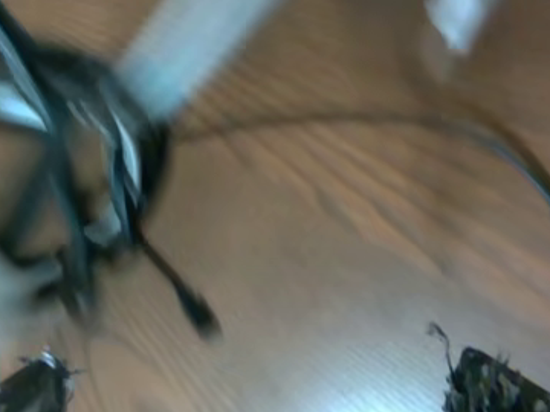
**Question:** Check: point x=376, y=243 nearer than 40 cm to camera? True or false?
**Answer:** true

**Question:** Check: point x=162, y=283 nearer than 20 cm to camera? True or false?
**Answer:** false

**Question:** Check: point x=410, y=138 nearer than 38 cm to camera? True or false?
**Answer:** true

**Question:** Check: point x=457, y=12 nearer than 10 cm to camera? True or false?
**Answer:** false

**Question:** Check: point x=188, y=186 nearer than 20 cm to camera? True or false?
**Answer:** false

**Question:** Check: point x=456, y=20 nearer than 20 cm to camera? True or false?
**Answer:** false

